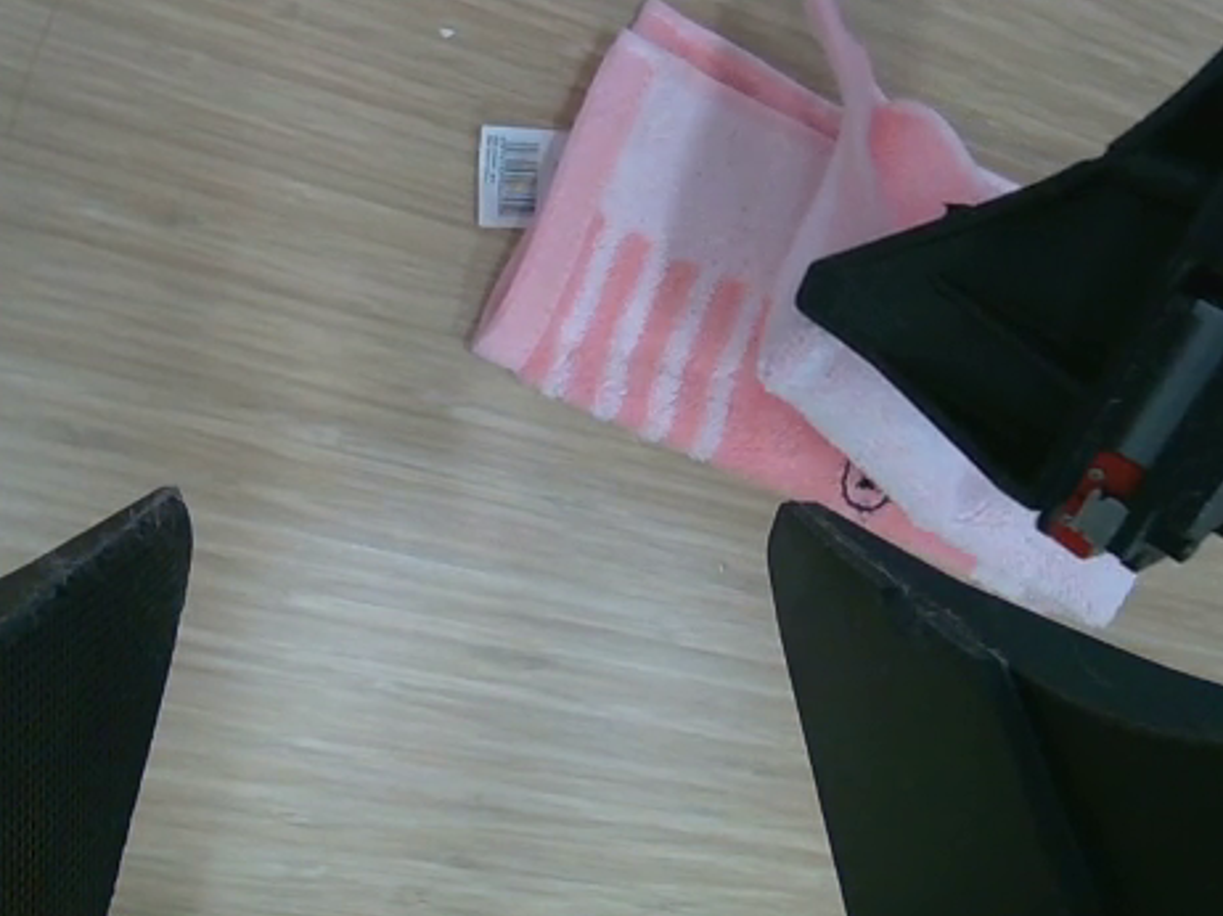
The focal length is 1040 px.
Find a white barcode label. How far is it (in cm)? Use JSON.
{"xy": [520, 157], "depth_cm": 32.3}
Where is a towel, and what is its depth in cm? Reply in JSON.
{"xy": [708, 178], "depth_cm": 33.5}
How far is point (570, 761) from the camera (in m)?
0.340
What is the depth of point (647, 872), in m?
0.348
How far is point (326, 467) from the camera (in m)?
0.317
